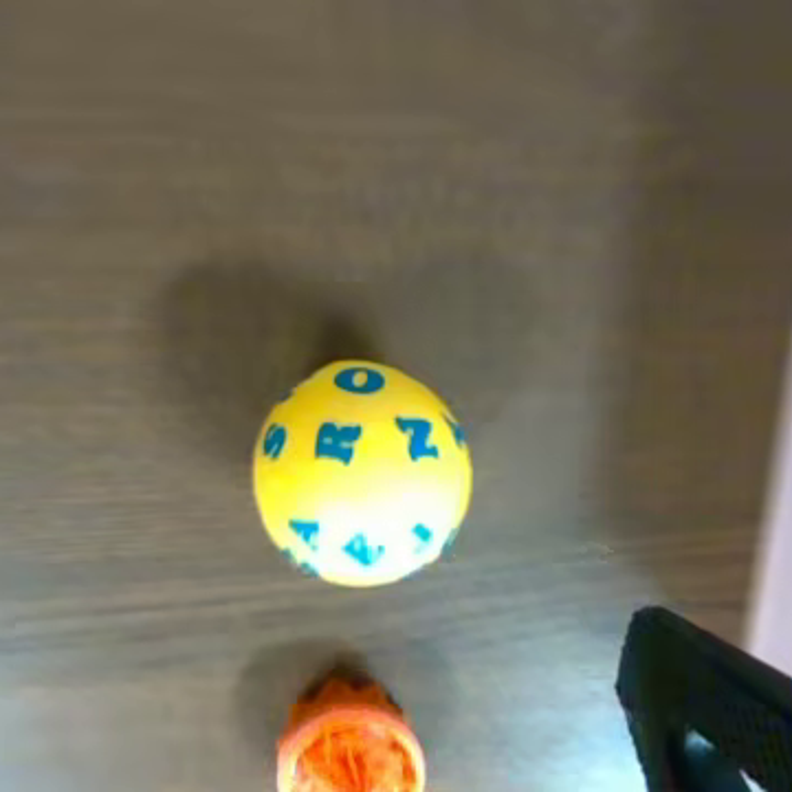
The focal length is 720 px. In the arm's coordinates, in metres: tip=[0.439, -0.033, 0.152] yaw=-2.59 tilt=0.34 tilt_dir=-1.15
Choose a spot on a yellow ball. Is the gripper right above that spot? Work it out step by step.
Yellow ball: at (364, 469)
Spot straight below the gripper: (278, 474)
Error right in the picture ≈ 0.022 m
Error up in the picture ≈ 0.004 m
Picture right, in the arm's axes = (cos(yaw), sin(yaw)) = (cos(-2.59), sin(-2.59)) = (-0.852, -0.524)
Picture up, in the arm's axes = (-sin(yaw), cos(yaw)) = (0.524, -0.852)
Move = error right · picture right + error up · picture up = 0.022 · (-0.852, -0.524) + 0.004 · (0.524, -0.852) = (-0.017, -0.015) m
New position = tip + move = (0.439, -0.033) + (-0.017, -0.015) = (0.422, -0.048) m
Distance to move = √((-0.017)² + (-0.015)²) = 0.023 m
Lined up (within 0.02 m)? 0.023 ≥ 0.02, so no
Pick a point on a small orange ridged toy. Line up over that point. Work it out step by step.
Small orange ridged toy: at (348, 746)
Spot straight below the gripper: (278, 474)
Error right in the picture ≈ 0.025 m
Error up in the picture ≈ -0.104 m
Picture right, in the arm's axes = (cos(yaw), sin(yaw)) = (cos(-2.59), sin(-2.59)) = (-0.852, -0.524)
Picture up, in the arm's axes = (-sin(yaw), cos(yaw)) = (0.524, -0.852)
Move = error right · picture right + error up · picture up = 0.025 · (-0.852, -0.524) + (-0.104) · (0.524, -0.852) = (-0.076, 0.076) m
New position = tip + move = (0.439, -0.033) + (-0.076, 0.076) = (0.363, 0.043) m
Distance to move = √((-0.076)² + 0.076²) = 0.107 m
Lined up before moving (within 0.02 m)? 0.107 ≥ 0.02, so no
